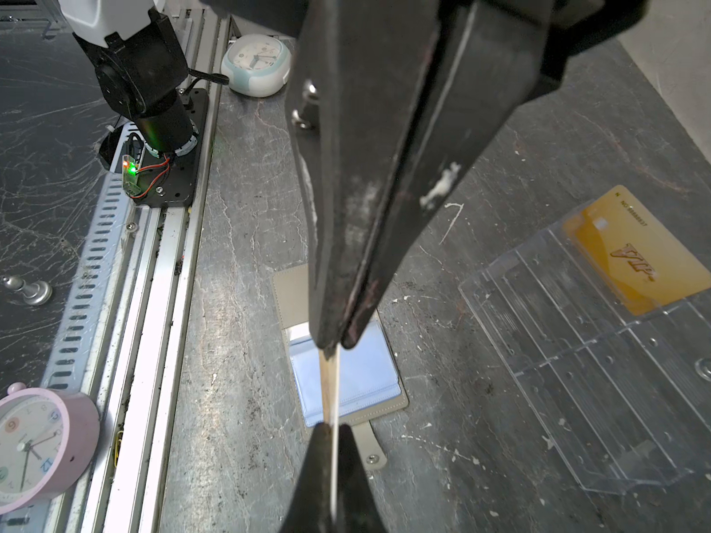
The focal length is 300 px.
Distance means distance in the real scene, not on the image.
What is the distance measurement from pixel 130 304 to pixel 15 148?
0.30 metres

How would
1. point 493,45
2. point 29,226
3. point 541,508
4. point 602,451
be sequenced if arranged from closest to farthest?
point 493,45, point 541,508, point 602,451, point 29,226

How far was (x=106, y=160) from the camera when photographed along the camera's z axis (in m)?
0.38

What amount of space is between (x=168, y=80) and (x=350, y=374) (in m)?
0.35

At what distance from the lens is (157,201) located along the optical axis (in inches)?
13.85

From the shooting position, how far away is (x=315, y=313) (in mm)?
79

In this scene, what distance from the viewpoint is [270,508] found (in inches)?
9.88

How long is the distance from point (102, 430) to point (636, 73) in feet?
2.91

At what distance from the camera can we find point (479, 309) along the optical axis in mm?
341

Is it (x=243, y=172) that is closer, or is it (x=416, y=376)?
(x=416, y=376)

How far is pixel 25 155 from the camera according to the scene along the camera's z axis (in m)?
0.37

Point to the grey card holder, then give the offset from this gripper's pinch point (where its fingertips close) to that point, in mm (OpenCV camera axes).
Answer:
[363,383], offset (13, 56, 197)

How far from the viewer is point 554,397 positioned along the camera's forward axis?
31.0 cm

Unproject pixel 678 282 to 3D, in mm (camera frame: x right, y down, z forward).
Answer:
(248, 12, 248)

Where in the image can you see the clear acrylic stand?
(617, 369)

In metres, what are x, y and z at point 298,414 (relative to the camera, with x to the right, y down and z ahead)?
(-0.055, 0.132, 0.283)

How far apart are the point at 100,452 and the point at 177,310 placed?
13.2cm

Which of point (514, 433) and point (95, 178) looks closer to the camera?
point (514, 433)

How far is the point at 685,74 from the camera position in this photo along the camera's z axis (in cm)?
50.4
